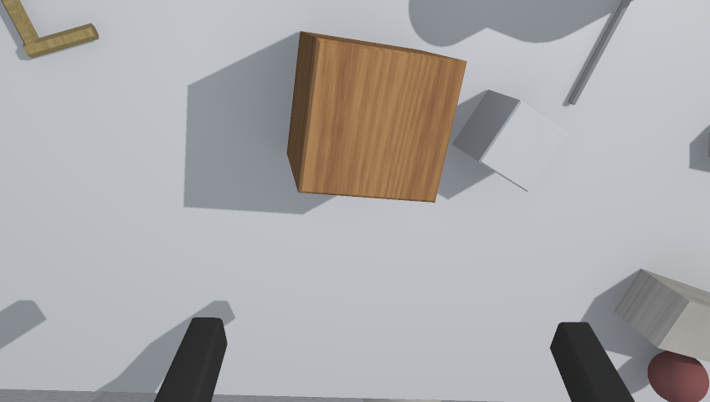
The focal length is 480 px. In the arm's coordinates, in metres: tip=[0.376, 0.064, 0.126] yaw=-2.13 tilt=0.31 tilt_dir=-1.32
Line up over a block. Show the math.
Block: at (510, 138)
Where the gripper would land: (330, 200)
Offset right in the picture ~ 0.073 m
Offset up in the picture ~ 0.035 m
Picture right, in the arm's axes = (cos(yaw), sin(yaw)) = (cos(-2.13), sin(-2.13)) = (-0.531, -0.848)
Picture up, in the arm's axes = (-sin(yaw), cos(yaw)) = (0.848, -0.531)
Move = offset right * picture right + offset up * picture up = 0.073 * (-0.531, -0.848) + 0.035 * (0.848, -0.531) = (-0.009, -0.080) m
Target = tip + move = (0.376, 0.064) + (-0.009, -0.080) = (0.367, -0.016) m
Length of the move = sqrt((-0.009)**2 + (-0.080)**2) = 0.081 m
Lined up before the move (within 0.02 m)? 0.081 >= 0.02, so no
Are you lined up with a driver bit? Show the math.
Driver bit: at (599, 51)
Where the gripper would land: (330, 200)
Offset right in the picture ~ 0.129 m
Offset up in the picture ~ 0.068 m
Picture right, in the arm's axes = (cos(yaw), sin(yaw)) = (cos(-2.13), sin(-2.13)) = (-0.531, -0.848)
Picture up, in the arm's axes = (-sin(yaw), cos(yaw)) = (0.848, -0.531)
Move = offset right * picture right + offset up * picture up = 0.129 * (-0.531, -0.848) + 0.068 * (0.848, -0.531) = (-0.011, -0.146) m
Target = tip + move = (0.376, 0.064) + (-0.011, -0.146) = (0.365, -0.082) m
Length of the move = sqrt((-0.011)**2 + (-0.146)**2) = 0.146 m
Lined up (within 0.02 m)? 0.146 >= 0.02, so no
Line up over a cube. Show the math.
Cube: at (371, 118)
Where the gripper would land: (330, 200)
Offset right in the picture ~ 0.006 m
Offset up in the picture ~ 0.051 m
Picture right, in the arm's axes = (cos(yaw), sin(yaw)) = (cos(-2.13), sin(-2.13)) = (-0.531, -0.848)
Picture up, in the arm's axes = (-sin(yaw), cos(yaw)) = (0.848, -0.531)
Move = offset right * picture right + offset up * picture up = 0.006 * (-0.531, -0.848) + 0.051 * (0.848, -0.531) = (0.040, -0.032) m
Target = tip + move = (0.376, 0.064) + (0.040, -0.032) = (0.416, 0.032) m
Length of the move = sqrt(0.040**2 + (-0.032)**2) = 0.051 m
Lined up before the move (within 0.02 m)? 0.051 >= 0.02, so no
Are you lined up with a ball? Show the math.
Ball: at (677, 377)
Where the gripper would land: (330, 200)
Offset right in the picture ~ 0.210 m
Offset up in the picture ~ -0.124 m
Picture right, in the arm's axes = (cos(yaw), sin(yaw)) = (cos(-2.13), sin(-2.13)) = (-0.531, -0.848)
Picture up, in the arm's axes = (-sin(yaw), cos(yaw)) = (0.848, -0.531)
Move = offset right * picture right + offset up * picture up = 0.210 * (-0.531, -0.848) + (-0.124) * (0.848, -0.531) = (-0.217, -0.112) m
Target = tip + move = (0.376, 0.064) + (-0.217, -0.112) = (0.159, -0.048) m
Length of the move = sqrt((-0.217)**2 + (-0.112)**2) = 0.244 m
Lined up (within 0.02 m)? 0.244 >= 0.02, so no
